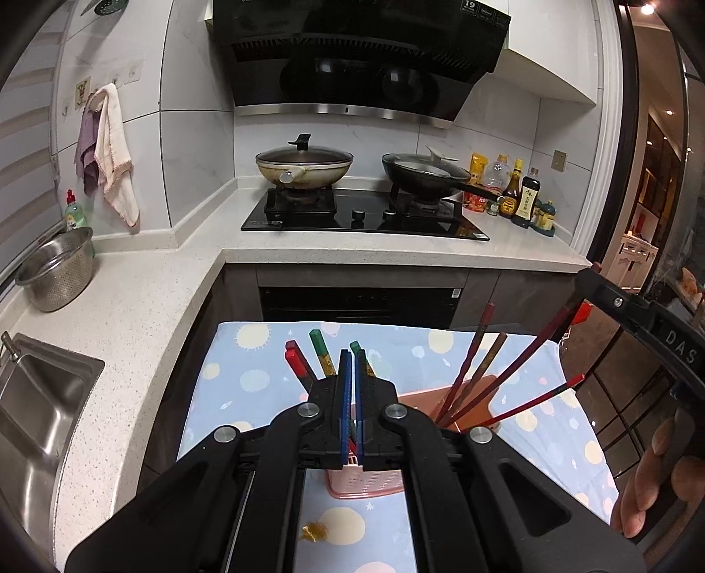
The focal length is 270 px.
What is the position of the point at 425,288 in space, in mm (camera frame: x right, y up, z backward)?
(209, -8, -760)

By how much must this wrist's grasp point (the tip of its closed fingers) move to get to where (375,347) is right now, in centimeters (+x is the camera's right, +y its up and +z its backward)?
(3.9, -7.2, -33.0)

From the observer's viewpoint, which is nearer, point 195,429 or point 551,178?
point 195,429

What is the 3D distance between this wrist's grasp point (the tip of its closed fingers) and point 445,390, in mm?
162

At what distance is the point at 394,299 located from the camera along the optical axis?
0.768m

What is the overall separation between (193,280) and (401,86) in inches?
36.77

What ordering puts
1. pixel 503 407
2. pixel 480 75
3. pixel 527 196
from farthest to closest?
1. pixel 527 196
2. pixel 480 75
3. pixel 503 407

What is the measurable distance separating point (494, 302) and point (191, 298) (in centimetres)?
86.2

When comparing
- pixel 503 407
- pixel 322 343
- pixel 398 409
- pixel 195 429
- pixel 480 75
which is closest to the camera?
pixel 398 409

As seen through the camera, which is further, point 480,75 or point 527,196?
point 527,196

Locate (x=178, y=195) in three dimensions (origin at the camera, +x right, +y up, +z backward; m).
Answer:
(-0.458, 0.236, -0.576)

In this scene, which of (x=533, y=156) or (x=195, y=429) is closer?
(x=195, y=429)

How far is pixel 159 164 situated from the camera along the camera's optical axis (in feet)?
1.536

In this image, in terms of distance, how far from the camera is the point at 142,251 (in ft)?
1.852

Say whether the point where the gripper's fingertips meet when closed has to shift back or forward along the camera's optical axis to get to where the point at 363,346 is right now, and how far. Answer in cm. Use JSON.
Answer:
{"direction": "forward", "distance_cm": 32.8}

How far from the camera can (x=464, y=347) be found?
47.3 cm

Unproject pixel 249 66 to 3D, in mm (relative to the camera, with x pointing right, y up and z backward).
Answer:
(-358, 757, -657)

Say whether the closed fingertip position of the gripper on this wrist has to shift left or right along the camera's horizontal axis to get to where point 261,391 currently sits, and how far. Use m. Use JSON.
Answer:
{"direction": "left", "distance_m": 0.135}

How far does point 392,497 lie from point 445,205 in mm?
932

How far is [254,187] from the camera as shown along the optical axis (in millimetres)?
1063

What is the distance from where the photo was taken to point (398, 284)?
28.88 inches

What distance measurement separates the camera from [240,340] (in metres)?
0.443

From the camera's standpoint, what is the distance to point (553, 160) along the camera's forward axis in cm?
93.3

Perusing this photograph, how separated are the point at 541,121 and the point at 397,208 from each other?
993 mm

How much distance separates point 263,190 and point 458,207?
773 millimetres

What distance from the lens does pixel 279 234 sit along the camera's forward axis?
0.687 m

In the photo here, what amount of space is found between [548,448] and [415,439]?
1.436ft
